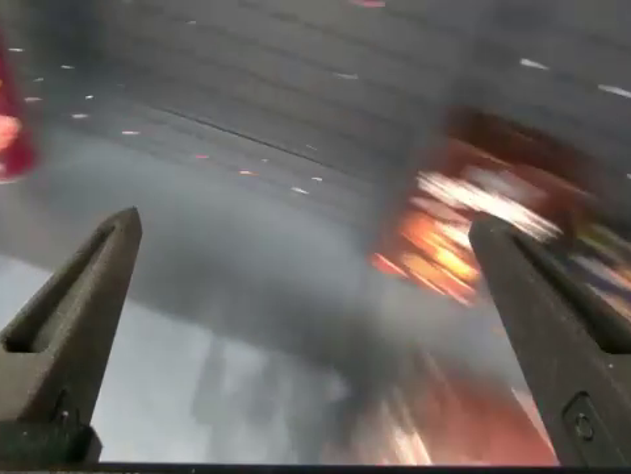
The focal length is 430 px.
[INFO] pixel 413,441 z distance from camera: 32 centimeters.
[INFO] range to pixel 179,254: 37 centimeters.
[INFO] d(pixel 195,42, pixel 264,41): 7 centimeters.
